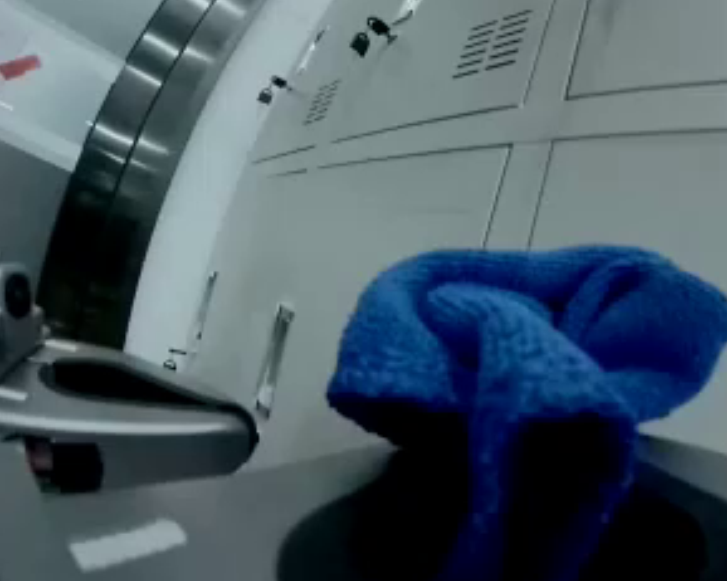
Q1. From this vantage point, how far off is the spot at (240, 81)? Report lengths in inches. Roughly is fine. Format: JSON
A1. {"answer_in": 28}

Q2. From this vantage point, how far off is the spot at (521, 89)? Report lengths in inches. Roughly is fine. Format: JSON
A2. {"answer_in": 9}

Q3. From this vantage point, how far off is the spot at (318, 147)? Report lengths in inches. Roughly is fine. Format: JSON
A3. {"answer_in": 18}

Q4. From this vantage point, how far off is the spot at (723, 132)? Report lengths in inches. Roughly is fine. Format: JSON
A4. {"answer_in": 4}

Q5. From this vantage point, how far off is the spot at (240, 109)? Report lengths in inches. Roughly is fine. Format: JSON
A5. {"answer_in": 28}

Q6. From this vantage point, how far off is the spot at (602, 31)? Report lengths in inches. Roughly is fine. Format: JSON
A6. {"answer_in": 7}

